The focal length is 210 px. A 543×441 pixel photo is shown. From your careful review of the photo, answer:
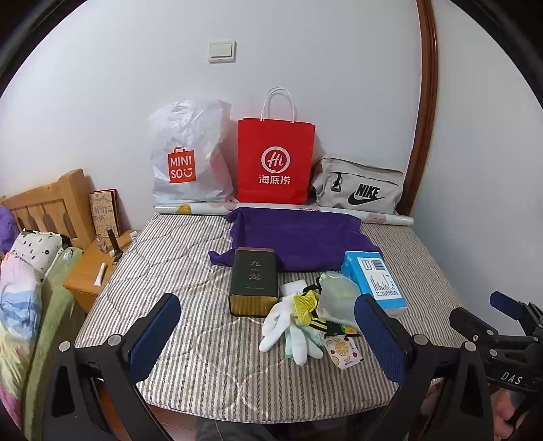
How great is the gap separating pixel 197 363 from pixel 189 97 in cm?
74.3

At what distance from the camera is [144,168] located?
682mm

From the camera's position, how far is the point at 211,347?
291mm

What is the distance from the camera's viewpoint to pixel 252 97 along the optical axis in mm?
580

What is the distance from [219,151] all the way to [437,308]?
0.733 m

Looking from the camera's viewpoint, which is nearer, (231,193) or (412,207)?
(231,193)

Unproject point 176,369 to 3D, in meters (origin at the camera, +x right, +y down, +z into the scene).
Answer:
(-0.141, 0.206, 0.249)

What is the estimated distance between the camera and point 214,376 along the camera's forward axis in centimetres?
25.2

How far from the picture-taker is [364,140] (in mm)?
678

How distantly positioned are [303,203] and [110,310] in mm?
636

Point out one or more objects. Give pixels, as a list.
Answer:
- light switch [221,52]
- plain white wall [305,51]

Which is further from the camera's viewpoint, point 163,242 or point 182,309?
point 163,242

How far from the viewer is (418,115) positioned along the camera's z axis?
0.591 meters

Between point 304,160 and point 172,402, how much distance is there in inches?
26.25

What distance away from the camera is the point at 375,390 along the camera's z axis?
22.9cm

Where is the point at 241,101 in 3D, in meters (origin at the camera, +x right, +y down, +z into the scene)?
(-0.089, -0.445, 0.584)

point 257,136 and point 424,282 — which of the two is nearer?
point 424,282

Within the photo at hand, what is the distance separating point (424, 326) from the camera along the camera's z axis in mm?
320
